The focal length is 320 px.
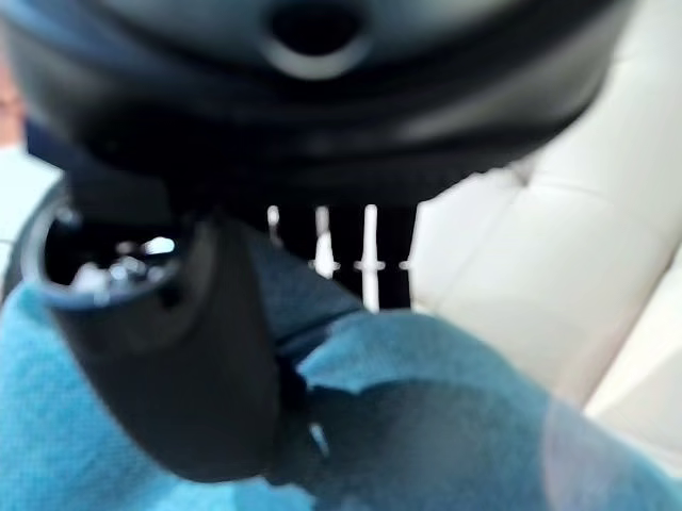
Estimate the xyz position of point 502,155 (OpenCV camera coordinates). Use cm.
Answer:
(3.1, -2.1, 6.2)

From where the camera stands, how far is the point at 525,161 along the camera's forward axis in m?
0.399

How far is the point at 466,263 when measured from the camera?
14.88 inches

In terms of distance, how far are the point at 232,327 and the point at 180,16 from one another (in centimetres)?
5.1

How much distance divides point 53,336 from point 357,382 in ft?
0.265

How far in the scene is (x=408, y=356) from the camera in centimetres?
8.9

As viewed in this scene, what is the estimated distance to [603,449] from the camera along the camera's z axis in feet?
0.304

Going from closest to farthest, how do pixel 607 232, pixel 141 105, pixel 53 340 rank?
1. pixel 141 105
2. pixel 53 340
3. pixel 607 232

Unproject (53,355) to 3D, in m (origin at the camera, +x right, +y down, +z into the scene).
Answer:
(-0.071, 0.022, 0.079)

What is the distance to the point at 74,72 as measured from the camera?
0.146 ft

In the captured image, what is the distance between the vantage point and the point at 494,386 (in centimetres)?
10.0

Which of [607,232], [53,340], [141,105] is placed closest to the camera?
[141,105]

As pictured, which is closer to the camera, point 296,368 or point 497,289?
point 296,368

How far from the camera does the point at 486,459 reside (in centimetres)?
8.8

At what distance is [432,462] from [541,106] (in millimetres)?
87

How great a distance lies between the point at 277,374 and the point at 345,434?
0.081ft

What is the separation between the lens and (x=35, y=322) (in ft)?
0.289

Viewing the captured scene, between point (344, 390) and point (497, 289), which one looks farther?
point (497, 289)

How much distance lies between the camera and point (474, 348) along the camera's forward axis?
10.7cm

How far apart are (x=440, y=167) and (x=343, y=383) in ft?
0.193

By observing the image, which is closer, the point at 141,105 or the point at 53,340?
the point at 141,105

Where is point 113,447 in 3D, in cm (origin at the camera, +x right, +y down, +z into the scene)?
(-5.5, 4.4, 7.7)

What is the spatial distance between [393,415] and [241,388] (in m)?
0.043
